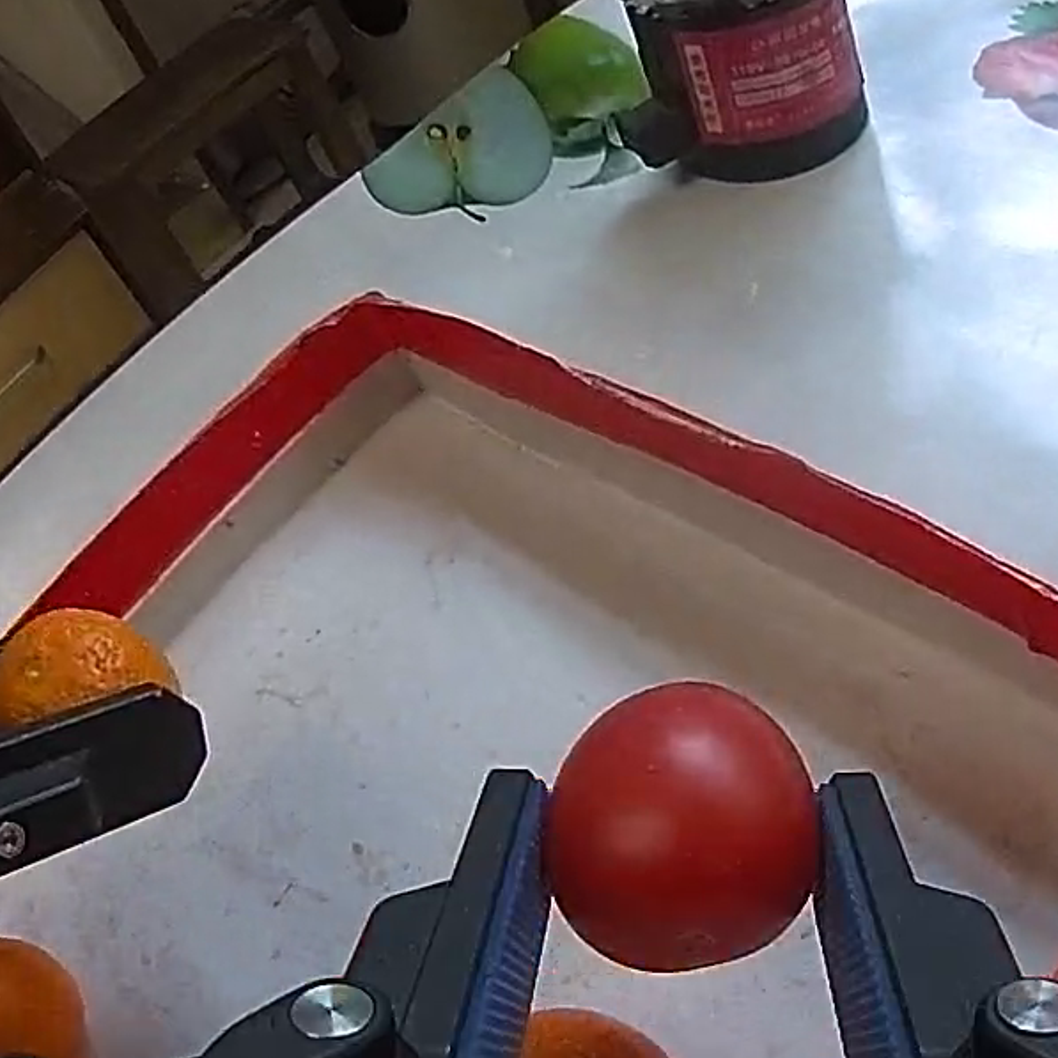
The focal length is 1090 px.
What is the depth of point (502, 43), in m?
1.878
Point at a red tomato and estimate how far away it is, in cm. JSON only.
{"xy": [679, 809], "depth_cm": 10.9}
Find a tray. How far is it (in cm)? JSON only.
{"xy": [424, 497], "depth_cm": 24.0}
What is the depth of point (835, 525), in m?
0.181
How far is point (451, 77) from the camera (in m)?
1.847
